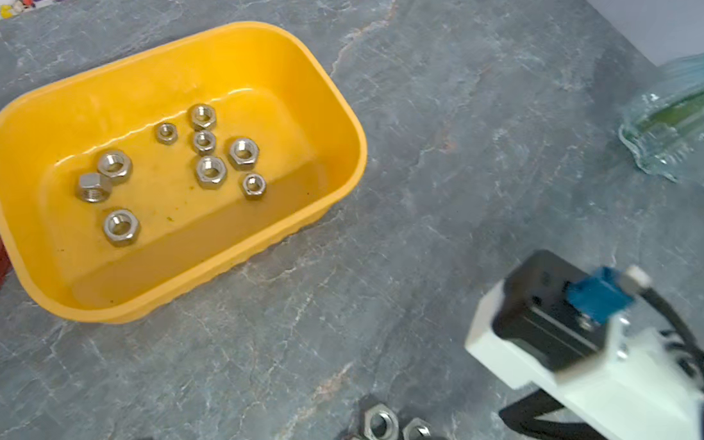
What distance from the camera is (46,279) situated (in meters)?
0.25

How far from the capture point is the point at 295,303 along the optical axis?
1.083 feet

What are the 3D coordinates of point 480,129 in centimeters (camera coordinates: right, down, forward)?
(12.3, -8.4, 45.6)

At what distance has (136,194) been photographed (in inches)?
12.68

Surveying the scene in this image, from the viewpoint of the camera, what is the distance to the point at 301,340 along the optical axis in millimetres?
320

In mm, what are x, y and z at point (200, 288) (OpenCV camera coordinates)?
(-115, 48, 313)

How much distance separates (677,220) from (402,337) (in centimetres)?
31.2

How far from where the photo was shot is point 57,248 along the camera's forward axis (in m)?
0.29

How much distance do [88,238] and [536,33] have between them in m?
0.52

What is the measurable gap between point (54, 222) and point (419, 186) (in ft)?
1.00

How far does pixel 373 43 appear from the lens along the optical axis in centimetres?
46.5

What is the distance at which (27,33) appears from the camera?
352mm

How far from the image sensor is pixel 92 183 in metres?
0.29

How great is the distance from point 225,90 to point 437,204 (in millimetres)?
213

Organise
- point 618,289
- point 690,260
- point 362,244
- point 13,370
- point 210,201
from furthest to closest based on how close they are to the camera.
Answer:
1. point 690,260
2. point 362,244
3. point 210,201
4. point 13,370
5. point 618,289

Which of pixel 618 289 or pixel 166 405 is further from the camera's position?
pixel 166 405

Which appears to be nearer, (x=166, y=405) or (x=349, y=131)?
(x=166, y=405)

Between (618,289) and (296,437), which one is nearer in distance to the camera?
(618,289)

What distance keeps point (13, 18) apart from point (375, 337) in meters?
0.42

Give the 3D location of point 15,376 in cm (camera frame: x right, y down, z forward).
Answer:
(-22.2, 9.7, 25.4)

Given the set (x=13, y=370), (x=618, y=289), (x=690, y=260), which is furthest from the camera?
(x=690, y=260)

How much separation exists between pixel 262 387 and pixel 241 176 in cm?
15.8

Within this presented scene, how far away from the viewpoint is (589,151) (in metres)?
0.48
